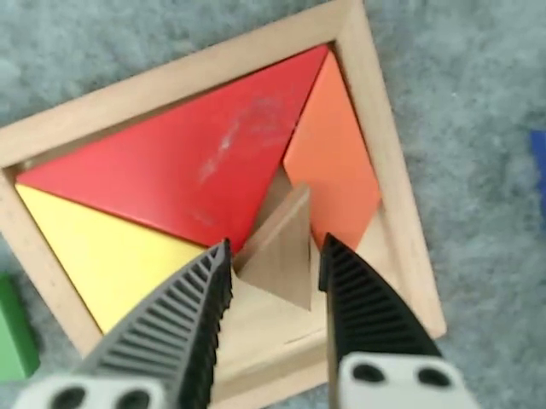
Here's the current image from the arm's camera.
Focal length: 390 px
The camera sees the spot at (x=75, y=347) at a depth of 13.2 cm.
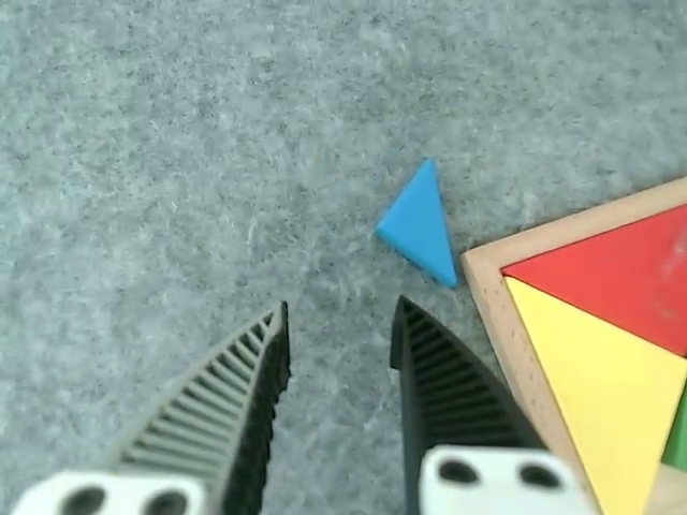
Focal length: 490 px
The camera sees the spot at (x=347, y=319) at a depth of 16.1 cm.
